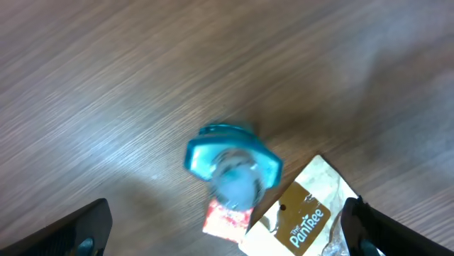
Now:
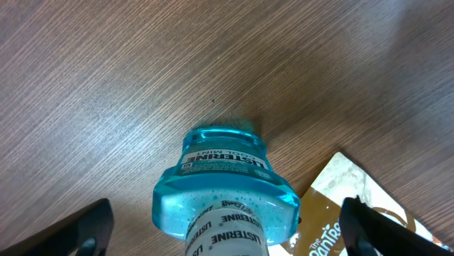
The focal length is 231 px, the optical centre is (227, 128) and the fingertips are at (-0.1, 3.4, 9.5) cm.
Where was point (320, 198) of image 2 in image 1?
[301, 191]
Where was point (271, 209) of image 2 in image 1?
[265, 161]
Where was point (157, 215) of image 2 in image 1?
[187, 160]
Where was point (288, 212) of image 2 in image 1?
[276, 164]
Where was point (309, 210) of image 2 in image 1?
[292, 200]
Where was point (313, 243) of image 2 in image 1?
[293, 229]
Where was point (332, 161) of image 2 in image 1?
[312, 162]
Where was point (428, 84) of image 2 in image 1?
[391, 111]
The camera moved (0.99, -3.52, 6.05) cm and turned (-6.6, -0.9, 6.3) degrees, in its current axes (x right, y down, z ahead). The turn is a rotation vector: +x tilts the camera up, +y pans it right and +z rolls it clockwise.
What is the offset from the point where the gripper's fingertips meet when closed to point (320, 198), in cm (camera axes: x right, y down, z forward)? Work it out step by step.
Same point in image 1: (301, 191)
Lens distortion: small
Without the rotation = (301, 191) rotated by (6.6, 0.9, -6.3) degrees = (308, 155)
Parallax in y = 155 - 198 = -43 px
Pixels from centre = 155 - 128 = 27 px
Depth = (focal length * move down - pixels from centre * move ahead) / parallax = (231 * (-3.52) - 27 * 6.05) / (-43) = (-813.12 - 163.35) / (-43) = -976.47 / (-43) = 22.7 cm
Right of the camera = (x - centre x) * depth / focal length = (320 - 227) * 22.7 / 231 = 9.1 cm
Down from the camera = (y - centre y) * depth / focal length = (198 - 128) * 22.7 / 231 = 6.9 cm
From the fingertips = (right, down, depth) - fingertips = (9.1, 6.9, 22.7) - (-0.1, 3.4, 9.5) = (9.2, 3.5, 13.2) cm
Between the fingers? no
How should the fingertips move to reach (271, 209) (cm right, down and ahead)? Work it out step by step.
Same point in image 1: (265, 161)
Lens distortion: small
Without the rotation = (265, 161) rotated by (6.6, 0.9, -6.3) degrees = (270, 130)
Parallax in y = 130 - 209 = -79 px
Pixels from centre = 130 - 128 = 2 px
Depth = (focal length * move down - pixels from centre * move ahead) / parallax = (231 * (-3.52) - 2 * 6.05) / (-79) = (-813.12 - 12.1) / (-79) = -825.22 / (-79) = 10.4 cm
Right of the camera = (x - centre x) * depth / focal length = (271 - 227) * 10.4 / 231 = 2.0 cm
Down from the camera = (y - centre y) * depth / focal length = (209 - 128) * 10.4 / 231 = 3.6 cm
From the fingertips = (right, down, depth) - fingertips = (2.0, 3.6, 10.4) - (-0.1, 3.4, 9.5) = (2.1, 0.2, 0.9) cm
Between the fingers? maybe
